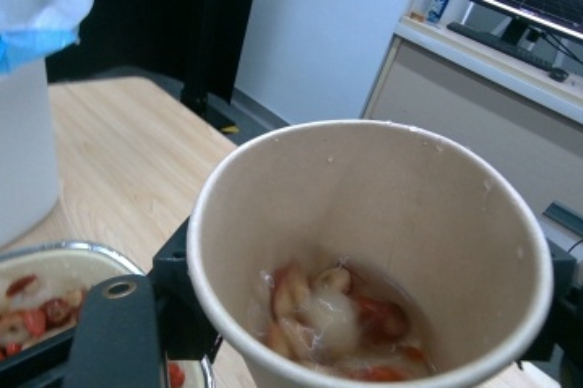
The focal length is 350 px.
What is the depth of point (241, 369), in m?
0.297
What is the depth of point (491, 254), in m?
0.085
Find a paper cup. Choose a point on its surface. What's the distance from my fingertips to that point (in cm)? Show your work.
Where the fingertips would meet: pixel (343, 221), depth ≈ 11.2 cm
Paper cup: pixel (371, 250), depth ≈ 13.0 cm
Forward = object depth - fingertip depth = 13.0 - 11.2 = 1.8 cm
Right of the fingertips ≈ 1.2 cm
Down from the fingertips ≈ 1.2 cm
Total distance = √(forward² + right² + down²) = √(1.8² + 1.2² + 1.2²) = 2.5 cm
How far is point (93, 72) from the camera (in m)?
1.483
